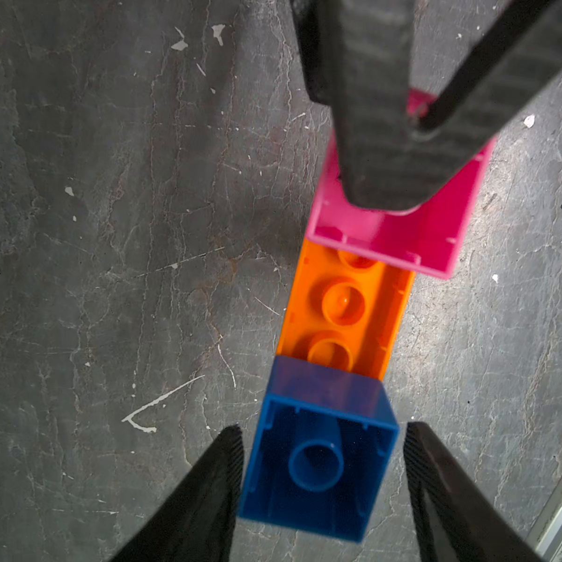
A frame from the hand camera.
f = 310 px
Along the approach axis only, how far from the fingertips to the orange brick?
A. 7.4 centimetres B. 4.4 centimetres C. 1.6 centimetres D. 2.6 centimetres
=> C. 1.6 centimetres
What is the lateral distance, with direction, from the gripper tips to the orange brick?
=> right by 0.7 centimetres
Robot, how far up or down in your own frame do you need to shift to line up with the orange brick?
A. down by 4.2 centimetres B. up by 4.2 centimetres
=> B. up by 4.2 centimetres
